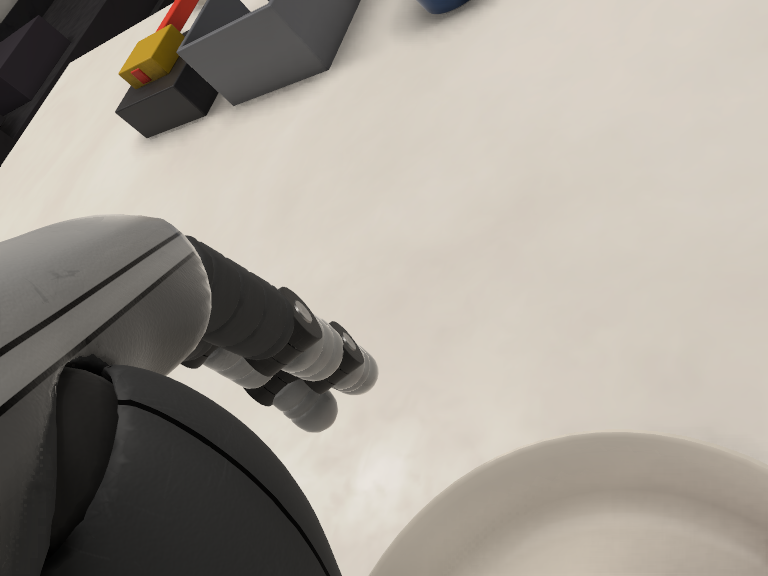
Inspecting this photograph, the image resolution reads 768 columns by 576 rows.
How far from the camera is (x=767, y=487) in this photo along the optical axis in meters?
0.26

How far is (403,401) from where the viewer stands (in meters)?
0.45

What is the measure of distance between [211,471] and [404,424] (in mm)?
364

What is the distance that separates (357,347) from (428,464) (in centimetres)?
23.0

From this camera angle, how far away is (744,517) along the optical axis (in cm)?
27.2

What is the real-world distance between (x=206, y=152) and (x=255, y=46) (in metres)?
0.14

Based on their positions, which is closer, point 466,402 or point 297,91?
point 466,402

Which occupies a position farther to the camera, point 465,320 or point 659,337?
point 465,320

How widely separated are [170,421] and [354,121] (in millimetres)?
617

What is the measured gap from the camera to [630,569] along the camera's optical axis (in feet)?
0.99

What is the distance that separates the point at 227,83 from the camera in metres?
0.84

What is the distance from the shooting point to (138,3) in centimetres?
291.2

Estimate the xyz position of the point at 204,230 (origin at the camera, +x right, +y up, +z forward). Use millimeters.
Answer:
(-183, 59, 746)

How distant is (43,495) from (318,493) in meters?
0.40

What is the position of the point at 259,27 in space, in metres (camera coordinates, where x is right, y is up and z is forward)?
(-0.127, 0.265, 0.745)

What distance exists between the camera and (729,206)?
384mm

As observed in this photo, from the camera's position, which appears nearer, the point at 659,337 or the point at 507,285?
the point at 659,337

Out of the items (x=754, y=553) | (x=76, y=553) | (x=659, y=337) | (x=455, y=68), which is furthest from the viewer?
(x=455, y=68)

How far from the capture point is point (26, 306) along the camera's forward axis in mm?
83

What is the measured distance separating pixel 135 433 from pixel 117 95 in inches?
49.17

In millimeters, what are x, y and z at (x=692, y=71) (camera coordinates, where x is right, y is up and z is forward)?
(190, 134, 451)

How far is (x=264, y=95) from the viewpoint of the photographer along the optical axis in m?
0.84

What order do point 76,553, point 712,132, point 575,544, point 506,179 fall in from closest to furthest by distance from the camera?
1. point 76,553
2. point 575,544
3. point 712,132
4. point 506,179
